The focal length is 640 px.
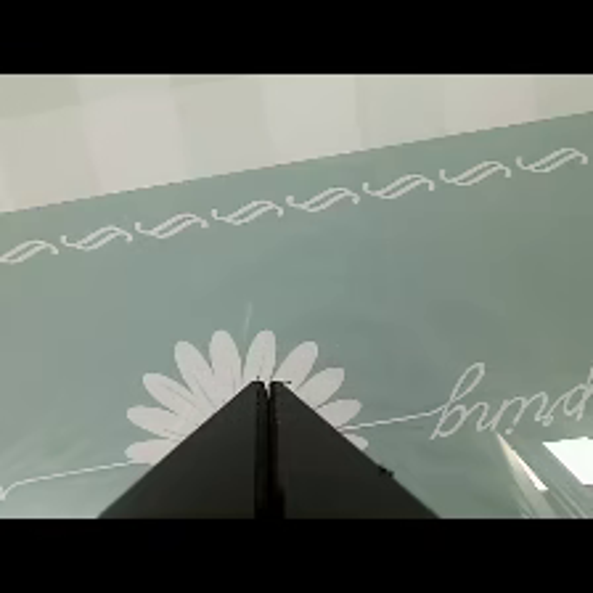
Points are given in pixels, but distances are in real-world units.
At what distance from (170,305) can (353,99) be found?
0.125 metres

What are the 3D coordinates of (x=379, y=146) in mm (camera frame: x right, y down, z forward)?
(47, -72, 286)

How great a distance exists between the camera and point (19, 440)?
0.315 meters

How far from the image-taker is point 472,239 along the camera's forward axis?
0.981ft

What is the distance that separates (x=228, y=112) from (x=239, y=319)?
94 millimetres

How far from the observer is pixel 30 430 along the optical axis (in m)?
0.313

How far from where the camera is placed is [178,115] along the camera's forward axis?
27.8cm

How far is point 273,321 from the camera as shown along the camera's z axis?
11.99 inches

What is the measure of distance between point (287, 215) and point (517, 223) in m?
0.108

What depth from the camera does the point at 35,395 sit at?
30.9 centimetres

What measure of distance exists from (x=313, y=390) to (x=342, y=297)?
4.9cm

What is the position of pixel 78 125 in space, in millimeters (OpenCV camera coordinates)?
(-86, -79, 278)

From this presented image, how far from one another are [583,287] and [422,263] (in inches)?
3.17

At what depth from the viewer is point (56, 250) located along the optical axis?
292 mm

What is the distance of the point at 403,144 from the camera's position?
287 millimetres

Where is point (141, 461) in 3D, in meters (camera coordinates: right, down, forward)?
(-0.068, 0.078, 0.320)

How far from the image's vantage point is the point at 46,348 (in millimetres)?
303

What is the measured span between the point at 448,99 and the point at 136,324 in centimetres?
17.6
